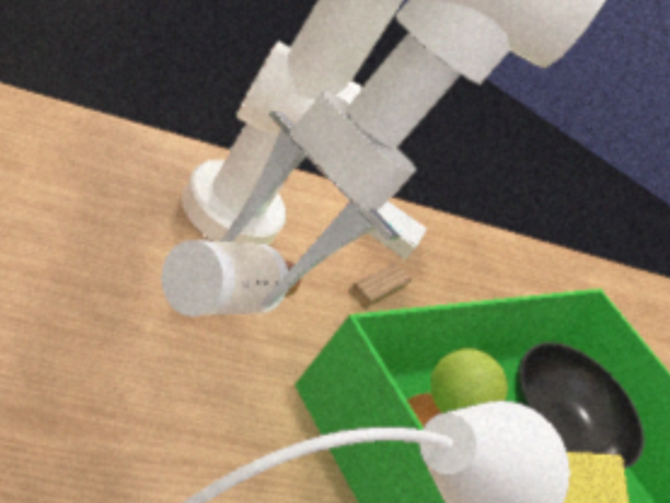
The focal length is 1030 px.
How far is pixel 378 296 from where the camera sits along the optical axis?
126.8 cm

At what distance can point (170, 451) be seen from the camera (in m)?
0.981

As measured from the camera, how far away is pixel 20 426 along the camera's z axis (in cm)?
91.0

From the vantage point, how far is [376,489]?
103.9cm

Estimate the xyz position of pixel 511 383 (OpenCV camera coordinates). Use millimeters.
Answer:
(201, 152, 1306)

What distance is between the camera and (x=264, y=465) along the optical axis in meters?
0.656

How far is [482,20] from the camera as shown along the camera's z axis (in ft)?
2.216

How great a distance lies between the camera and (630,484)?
4.220 ft

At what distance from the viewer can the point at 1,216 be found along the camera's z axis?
106.5 cm

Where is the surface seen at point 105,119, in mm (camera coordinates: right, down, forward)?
(-287, -163, 1266)

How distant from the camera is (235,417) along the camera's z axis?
1050 millimetres
